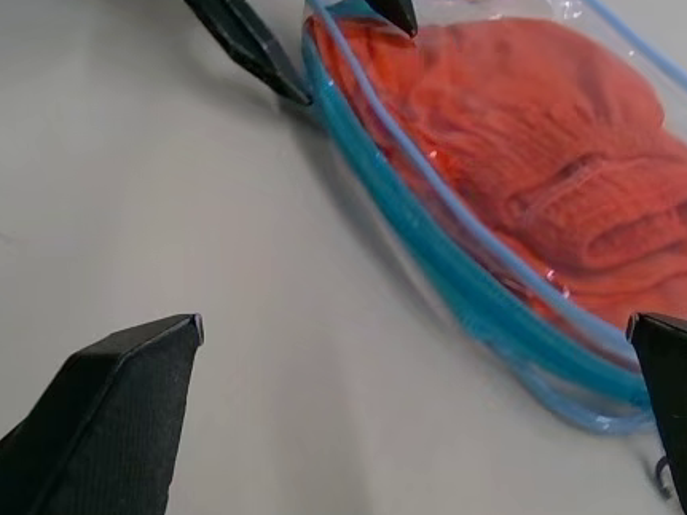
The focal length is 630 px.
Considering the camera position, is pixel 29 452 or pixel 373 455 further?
pixel 373 455

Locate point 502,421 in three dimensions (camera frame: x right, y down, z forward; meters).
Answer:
(0.051, 0.053, 0.198)

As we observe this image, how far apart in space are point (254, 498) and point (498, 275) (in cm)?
10.8

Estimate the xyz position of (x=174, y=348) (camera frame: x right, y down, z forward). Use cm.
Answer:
(-2.4, 1.3, 9.0)

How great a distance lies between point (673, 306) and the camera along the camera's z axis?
220 mm

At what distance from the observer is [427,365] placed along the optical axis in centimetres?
20.9

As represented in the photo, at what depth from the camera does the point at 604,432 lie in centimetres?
19.9

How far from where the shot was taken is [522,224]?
0.764ft

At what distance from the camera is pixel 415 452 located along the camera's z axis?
7.35 inches

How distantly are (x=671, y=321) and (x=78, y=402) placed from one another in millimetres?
82

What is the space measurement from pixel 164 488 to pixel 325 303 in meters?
0.14

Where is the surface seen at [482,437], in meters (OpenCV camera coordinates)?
(0.043, 0.056, 0.193)

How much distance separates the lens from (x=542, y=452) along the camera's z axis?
0.19 m

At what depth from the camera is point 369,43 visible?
293 millimetres

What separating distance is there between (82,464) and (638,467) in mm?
182

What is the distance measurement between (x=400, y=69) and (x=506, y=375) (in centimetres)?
15.2

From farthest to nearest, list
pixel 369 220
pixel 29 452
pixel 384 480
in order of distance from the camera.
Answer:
pixel 369 220, pixel 384 480, pixel 29 452

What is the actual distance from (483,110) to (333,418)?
0.515 feet

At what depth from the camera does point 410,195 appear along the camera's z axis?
0.764 ft

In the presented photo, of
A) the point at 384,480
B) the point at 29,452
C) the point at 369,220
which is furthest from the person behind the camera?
the point at 369,220

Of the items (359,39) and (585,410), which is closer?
(585,410)

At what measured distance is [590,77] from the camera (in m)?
0.31
